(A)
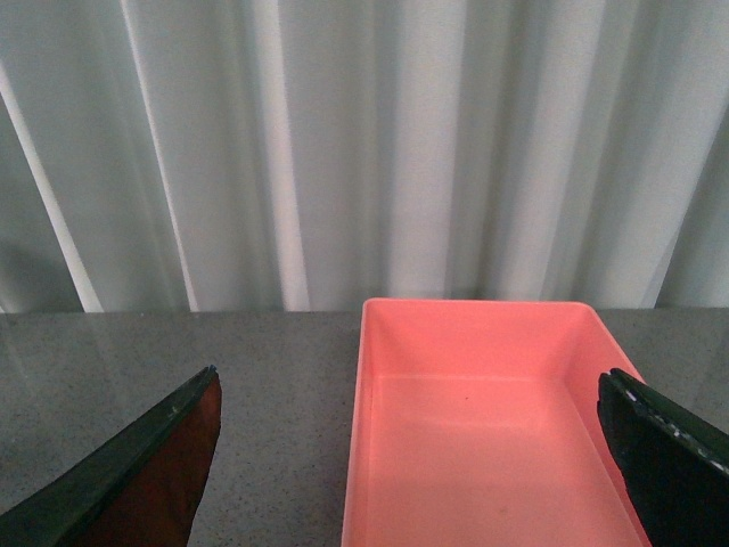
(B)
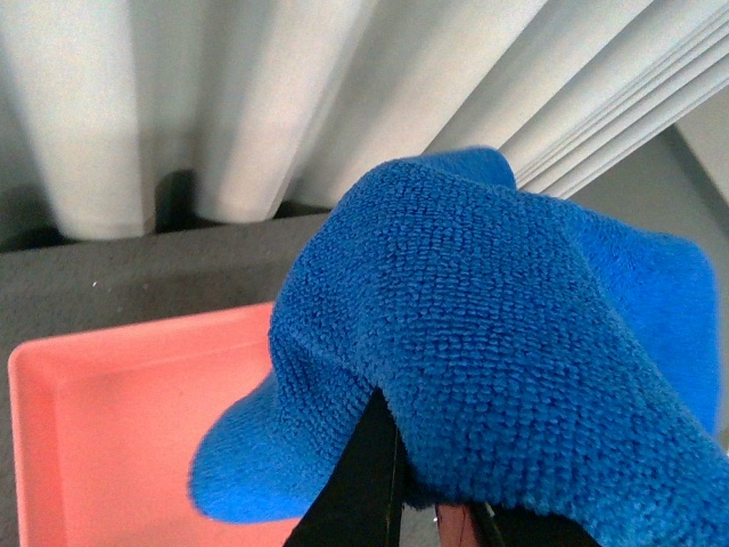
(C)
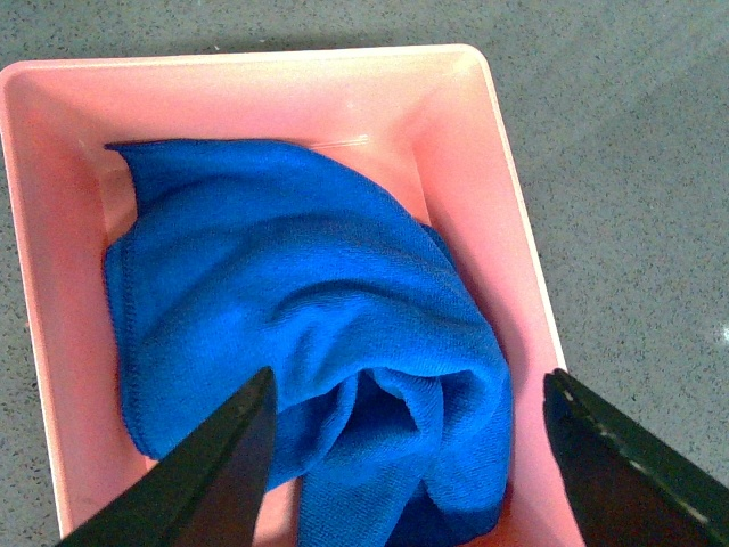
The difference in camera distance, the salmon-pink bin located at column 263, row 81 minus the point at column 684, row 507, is 7 in.
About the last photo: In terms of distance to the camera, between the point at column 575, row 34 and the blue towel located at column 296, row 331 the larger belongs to the point at column 575, row 34.
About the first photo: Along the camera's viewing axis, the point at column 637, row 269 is 25 in out.
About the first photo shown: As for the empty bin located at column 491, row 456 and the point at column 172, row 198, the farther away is the point at column 172, row 198.
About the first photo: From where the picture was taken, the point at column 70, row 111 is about 21 in away.
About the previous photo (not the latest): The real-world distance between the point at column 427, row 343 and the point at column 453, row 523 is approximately 1 in.
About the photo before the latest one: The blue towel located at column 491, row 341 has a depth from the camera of 3 in.
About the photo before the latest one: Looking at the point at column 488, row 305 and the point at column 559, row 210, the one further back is the point at column 559, row 210.
